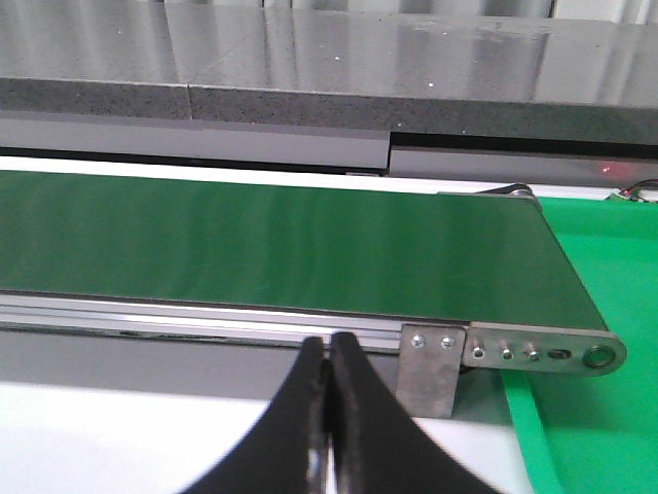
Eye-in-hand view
Q: Someone sharing the camera's viewpoint is told to glance toward the metal bracket. With 12 o'clock straight ahead, should they glance nearer 3 o'clock or 9 o'clock?
[A] 3 o'clock
[B] 9 o'clock
A: [A]
Q: Gripper yanks the metal bracket sideways, camera view: which way does it go, left or right?
[A] right
[B] left
A: [B]
